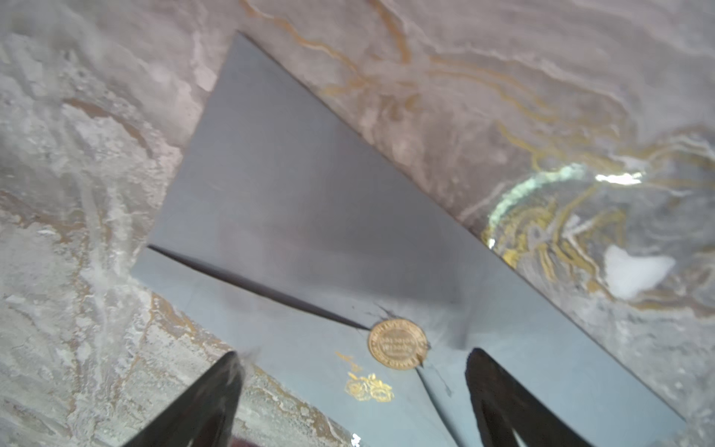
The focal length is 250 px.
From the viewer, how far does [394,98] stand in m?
0.08

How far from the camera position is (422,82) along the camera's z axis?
3.10 inches

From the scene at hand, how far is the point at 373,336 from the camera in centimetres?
11.1

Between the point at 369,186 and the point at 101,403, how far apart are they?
219mm

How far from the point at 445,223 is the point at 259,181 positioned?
7.2 cm

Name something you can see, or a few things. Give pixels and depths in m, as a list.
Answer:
- dark grey envelope (309,212): 0.098 m
- round gold seal (399,345): 0.111 m

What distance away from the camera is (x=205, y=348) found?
0.427ft

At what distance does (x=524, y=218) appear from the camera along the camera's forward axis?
0.09 meters

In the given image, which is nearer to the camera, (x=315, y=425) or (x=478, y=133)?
(x=478, y=133)

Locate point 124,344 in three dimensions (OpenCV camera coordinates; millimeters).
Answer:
(-127, 65, 139)

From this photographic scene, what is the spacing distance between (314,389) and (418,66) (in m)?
0.14

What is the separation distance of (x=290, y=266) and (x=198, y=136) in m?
0.06

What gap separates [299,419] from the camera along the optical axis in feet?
0.45

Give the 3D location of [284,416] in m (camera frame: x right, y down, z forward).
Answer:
(-0.038, 0.102, 0.138)

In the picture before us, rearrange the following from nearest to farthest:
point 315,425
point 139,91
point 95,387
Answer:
1. point 139,91
2. point 315,425
3. point 95,387

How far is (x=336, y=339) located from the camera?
0.12 metres

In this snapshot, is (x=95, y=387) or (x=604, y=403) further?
(x=95, y=387)

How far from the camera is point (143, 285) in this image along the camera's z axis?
123mm
